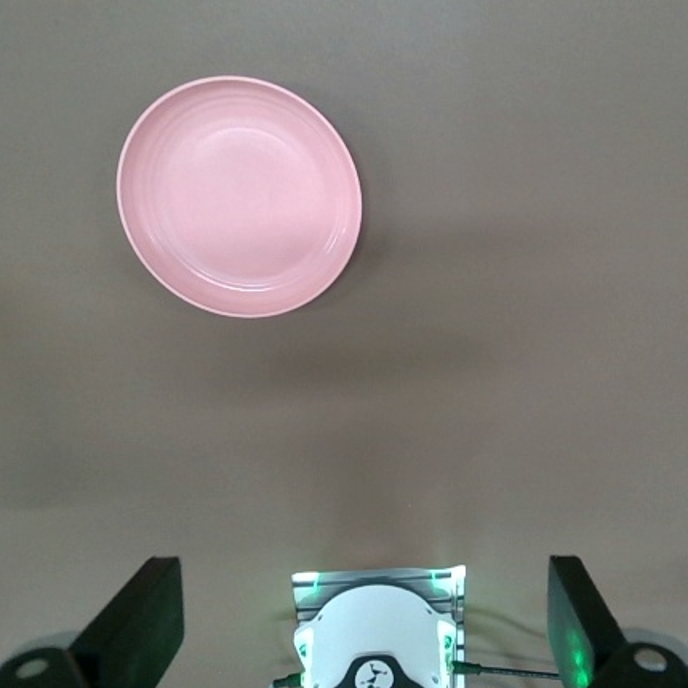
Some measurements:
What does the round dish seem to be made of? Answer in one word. Plastic
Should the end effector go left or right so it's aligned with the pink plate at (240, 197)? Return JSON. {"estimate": "left"}
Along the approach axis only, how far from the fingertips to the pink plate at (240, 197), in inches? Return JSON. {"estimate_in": 14.9}
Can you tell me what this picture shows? A round pink plate lies on a plain greyish surface, with two dark gripper fingers and a white device with a cable at the bottom edge.
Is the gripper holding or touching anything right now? No, the gripper's fingers are open and not holding anything.
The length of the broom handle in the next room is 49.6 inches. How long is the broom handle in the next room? The broom handle in the next room is 49.6 inches long.
